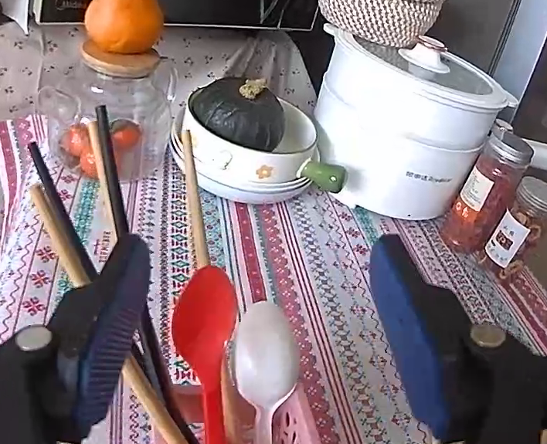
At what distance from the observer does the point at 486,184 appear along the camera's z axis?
502 mm

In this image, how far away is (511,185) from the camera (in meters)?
0.494

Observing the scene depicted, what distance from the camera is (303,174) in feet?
1.650

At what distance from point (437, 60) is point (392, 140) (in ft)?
0.409

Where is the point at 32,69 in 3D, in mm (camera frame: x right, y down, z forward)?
(-302, -179, 514)

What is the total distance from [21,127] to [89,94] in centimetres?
17.1

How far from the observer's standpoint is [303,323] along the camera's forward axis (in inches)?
15.86

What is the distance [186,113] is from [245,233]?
5.55 inches

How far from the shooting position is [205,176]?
1.583ft

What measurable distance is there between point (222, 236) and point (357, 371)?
0.594 feet

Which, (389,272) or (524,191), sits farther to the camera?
(524,191)

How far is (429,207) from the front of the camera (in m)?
0.549

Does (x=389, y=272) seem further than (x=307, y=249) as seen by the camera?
No

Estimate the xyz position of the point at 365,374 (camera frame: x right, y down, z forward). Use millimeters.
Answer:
(75, 128, 375)

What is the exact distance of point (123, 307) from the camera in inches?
3.86

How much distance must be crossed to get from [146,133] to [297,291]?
9.85 inches

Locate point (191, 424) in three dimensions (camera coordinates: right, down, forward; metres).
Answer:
(-0.041, 0.107, 0.230)

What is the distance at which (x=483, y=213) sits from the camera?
516 mm

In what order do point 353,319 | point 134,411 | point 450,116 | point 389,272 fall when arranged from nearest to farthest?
point 389,272
point 134,411
point 353,319
point 450,116

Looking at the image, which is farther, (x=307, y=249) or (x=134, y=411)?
(x=307, y=249)

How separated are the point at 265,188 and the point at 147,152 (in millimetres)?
147

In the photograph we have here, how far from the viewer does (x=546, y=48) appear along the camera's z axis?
2.077 ft

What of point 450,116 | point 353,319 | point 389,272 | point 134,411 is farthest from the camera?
point 450,116
